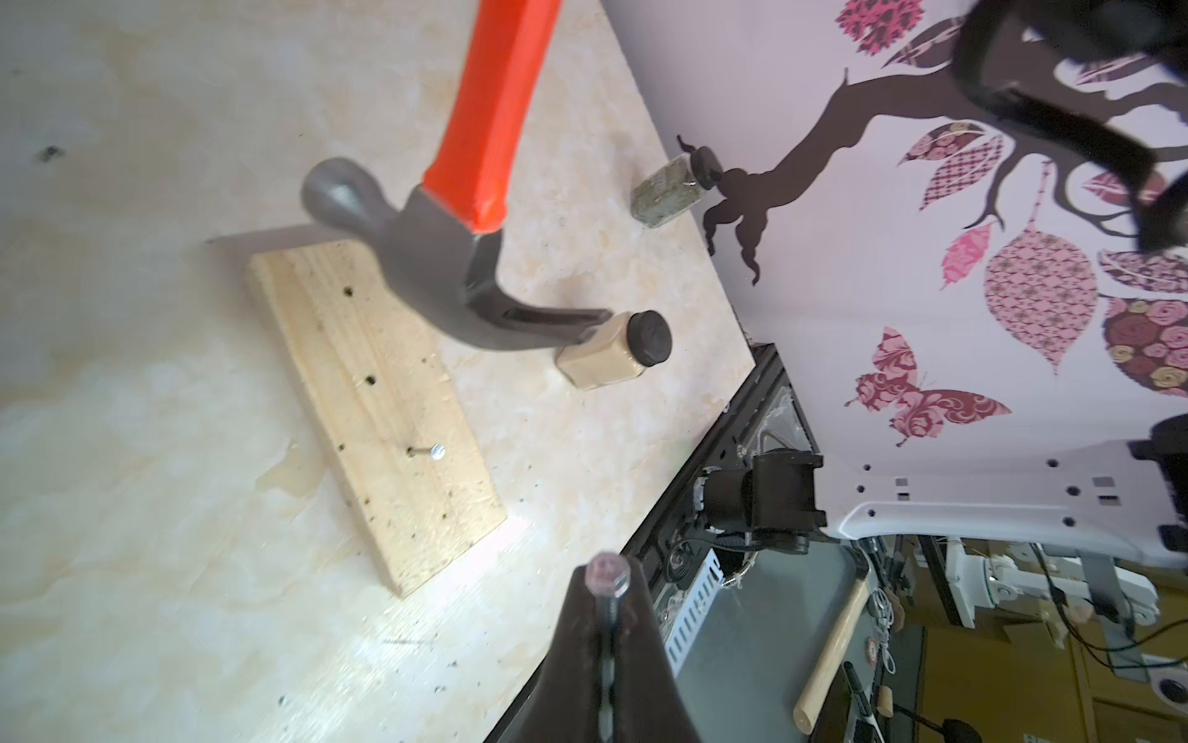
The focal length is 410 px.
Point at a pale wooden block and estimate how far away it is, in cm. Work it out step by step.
Pixel: (361, 347)
Edges: (313, 245), (455, 556)
Size in the image = √((455 − 313)² + (556 − 245)²) = 342 px
Real size ≈ 19.9 cm
Depth = focal length × real size / size in the image = 410 × 19.9 / 342 = 23.9 cm
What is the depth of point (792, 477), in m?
0.39
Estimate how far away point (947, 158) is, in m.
0.49
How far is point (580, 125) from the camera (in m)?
0.49
